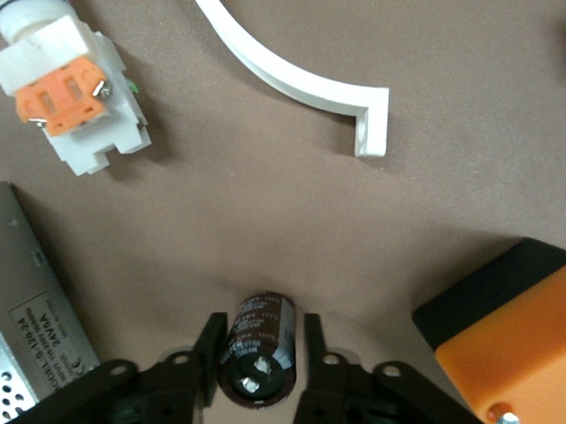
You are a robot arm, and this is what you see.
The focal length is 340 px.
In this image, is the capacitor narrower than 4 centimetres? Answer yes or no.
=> yes
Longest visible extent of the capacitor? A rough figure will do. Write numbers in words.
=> five centimetres
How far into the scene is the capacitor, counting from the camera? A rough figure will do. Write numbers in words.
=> twelve centimetres
